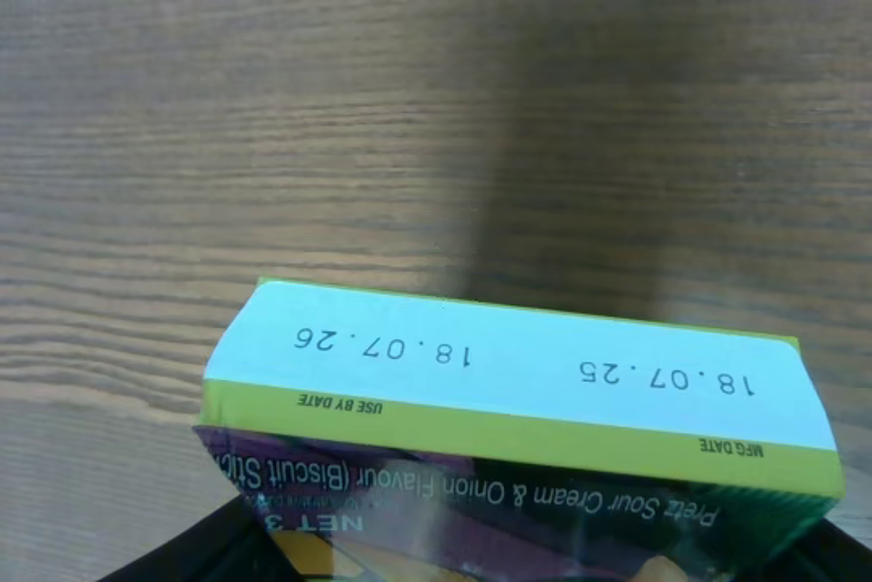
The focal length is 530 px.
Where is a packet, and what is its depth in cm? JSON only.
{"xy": [451, 438], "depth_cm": 5.4}
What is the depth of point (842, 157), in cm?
16.9
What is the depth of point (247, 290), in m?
0.23
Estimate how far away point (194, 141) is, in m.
0.22
